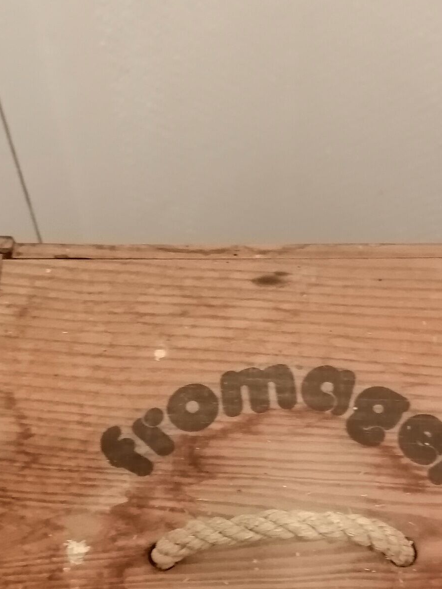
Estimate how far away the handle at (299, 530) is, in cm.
42.3
